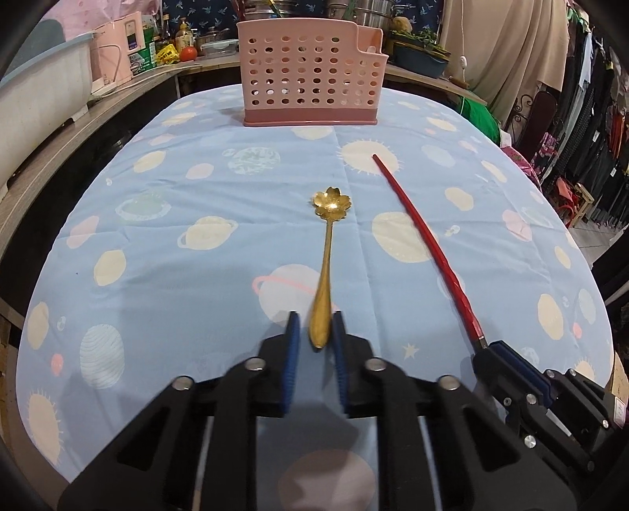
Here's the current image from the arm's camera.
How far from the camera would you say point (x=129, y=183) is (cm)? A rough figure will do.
Its depth is about 20 cm.
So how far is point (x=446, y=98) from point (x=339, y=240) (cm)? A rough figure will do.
Roughly 100 cm in a straight line.
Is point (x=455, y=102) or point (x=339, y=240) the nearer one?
Pretty sure it's point (x=339, y=240).
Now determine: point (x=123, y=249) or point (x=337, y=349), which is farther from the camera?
I think point (x=123, y=249).
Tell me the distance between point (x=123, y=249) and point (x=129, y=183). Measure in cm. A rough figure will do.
10 cm
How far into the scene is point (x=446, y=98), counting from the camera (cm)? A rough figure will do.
It's roughly 73 cm from the lens.
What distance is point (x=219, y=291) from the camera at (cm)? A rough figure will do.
I'd say 14 cm.
